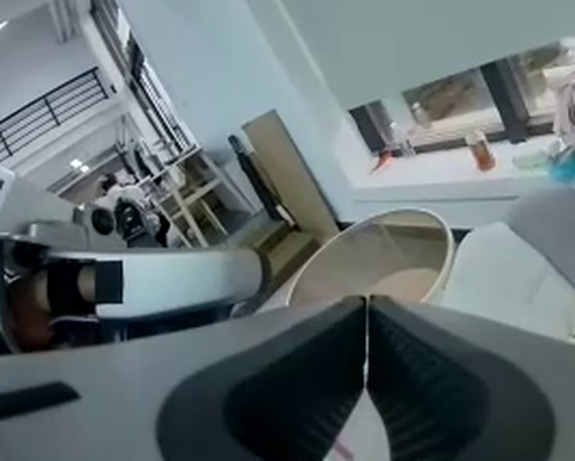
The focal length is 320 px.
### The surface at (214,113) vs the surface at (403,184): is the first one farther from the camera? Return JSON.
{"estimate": true}

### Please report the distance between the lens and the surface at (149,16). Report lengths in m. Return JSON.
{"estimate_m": 2.61}

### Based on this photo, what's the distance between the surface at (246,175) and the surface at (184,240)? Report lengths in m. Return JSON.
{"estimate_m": 0.84}

